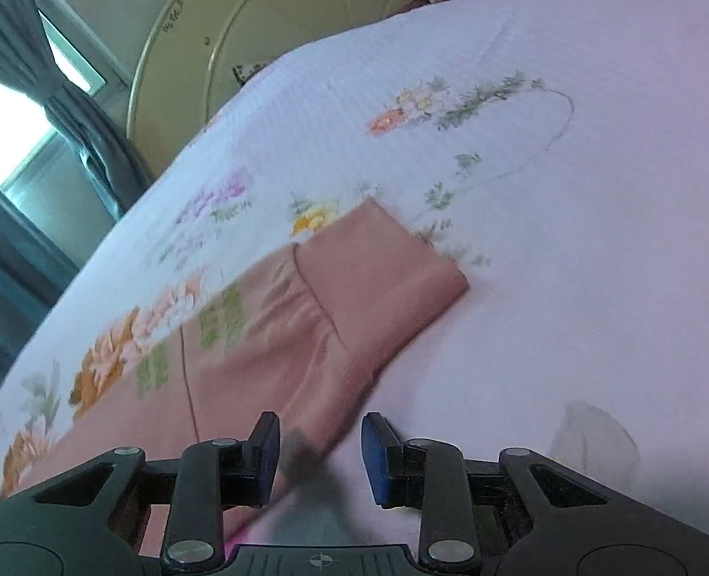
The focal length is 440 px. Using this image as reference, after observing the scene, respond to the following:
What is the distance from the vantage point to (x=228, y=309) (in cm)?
23.3

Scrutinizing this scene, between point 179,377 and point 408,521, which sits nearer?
point 408,521

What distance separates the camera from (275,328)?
0.201m

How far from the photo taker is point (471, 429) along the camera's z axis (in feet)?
0.405

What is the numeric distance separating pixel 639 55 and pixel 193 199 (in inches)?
15.06

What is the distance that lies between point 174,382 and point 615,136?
0.251 m

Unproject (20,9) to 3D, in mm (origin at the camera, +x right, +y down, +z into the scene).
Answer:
(-913, -819, 786)

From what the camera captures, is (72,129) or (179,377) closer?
(179,377)

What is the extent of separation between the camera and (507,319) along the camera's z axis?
14.0cm

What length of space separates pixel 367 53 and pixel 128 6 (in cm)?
115.5

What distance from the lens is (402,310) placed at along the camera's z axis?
16.5 centimetres

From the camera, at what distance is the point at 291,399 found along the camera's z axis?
0.169m

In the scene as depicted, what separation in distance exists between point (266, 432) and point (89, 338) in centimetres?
32.3

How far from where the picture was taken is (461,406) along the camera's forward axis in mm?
130

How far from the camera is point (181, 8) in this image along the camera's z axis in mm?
1084

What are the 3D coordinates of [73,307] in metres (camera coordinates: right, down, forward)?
(-0.321, 0.018, 0.434)

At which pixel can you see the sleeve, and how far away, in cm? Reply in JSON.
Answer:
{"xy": [322, 316], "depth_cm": 18.7}

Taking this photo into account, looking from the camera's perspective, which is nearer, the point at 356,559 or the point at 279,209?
the point at 356,559
